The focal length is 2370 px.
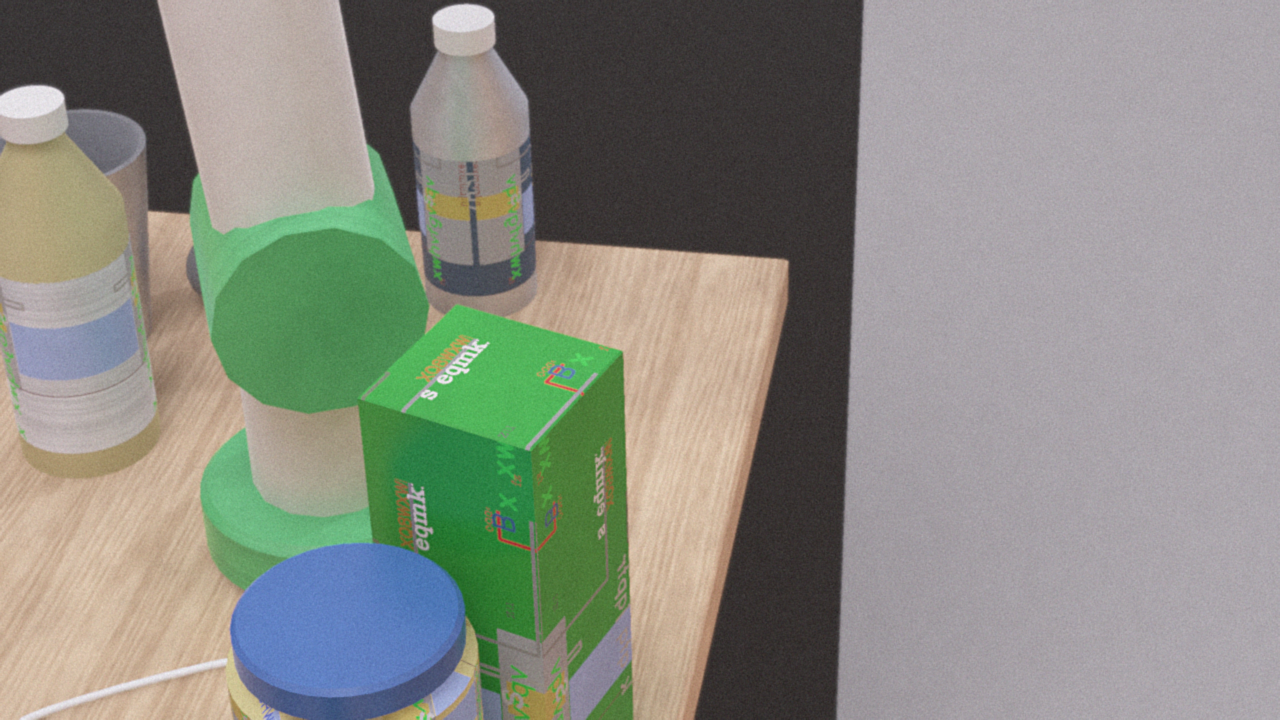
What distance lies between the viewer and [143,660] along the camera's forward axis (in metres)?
1.02

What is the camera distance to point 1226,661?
2301mm

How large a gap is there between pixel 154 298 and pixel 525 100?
0.23 m

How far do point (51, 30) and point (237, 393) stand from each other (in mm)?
556

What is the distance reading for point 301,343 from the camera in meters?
0.97

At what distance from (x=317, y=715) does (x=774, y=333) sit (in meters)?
0.51

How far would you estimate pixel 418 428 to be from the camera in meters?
0.82

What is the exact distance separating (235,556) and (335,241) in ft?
0.56

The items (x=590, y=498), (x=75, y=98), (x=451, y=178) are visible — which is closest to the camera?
(x=590, y=498)

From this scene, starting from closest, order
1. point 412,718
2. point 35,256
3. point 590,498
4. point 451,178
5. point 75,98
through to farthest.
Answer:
point 412,718
point 590,498
point 35,256
point 451,178
point 75,98

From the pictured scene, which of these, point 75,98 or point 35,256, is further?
point 75,98

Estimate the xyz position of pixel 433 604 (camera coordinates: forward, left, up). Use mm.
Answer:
(811, 71, -84)

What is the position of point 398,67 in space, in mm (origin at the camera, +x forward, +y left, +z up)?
(1607, 164, 198)

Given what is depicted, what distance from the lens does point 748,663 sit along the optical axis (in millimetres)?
1855

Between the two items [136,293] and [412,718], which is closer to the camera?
[412,718]

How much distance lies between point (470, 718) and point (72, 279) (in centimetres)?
35.7

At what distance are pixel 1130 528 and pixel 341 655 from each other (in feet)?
5.88

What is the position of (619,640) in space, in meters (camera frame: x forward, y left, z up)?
(0.911, 0.008, -0.108)

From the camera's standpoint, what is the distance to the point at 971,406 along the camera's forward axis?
2.66 meters

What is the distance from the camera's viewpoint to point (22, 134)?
104.2 cm

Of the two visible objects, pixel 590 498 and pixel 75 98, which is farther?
pixel 75 98

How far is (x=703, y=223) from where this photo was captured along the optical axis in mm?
1635

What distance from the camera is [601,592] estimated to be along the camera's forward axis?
0.88 metres
